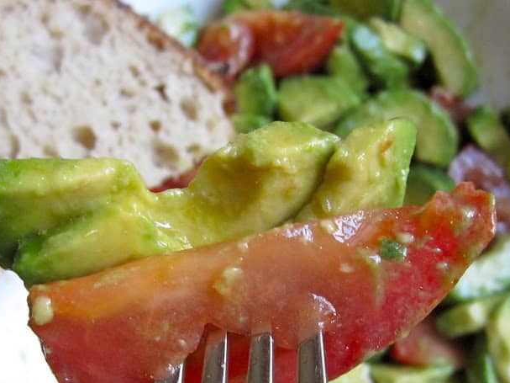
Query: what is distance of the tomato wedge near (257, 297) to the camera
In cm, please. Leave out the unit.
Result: 13.3
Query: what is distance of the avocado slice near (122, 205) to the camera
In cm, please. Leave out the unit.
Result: 13.4
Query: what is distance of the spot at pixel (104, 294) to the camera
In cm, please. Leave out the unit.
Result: 13.2
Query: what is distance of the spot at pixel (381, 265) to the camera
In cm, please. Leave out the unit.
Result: 13.4
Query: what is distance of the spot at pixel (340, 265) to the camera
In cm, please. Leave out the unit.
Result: 13.4
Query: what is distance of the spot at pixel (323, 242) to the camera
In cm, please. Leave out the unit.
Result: 13.3
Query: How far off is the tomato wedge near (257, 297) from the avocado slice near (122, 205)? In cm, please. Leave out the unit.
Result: 2.1
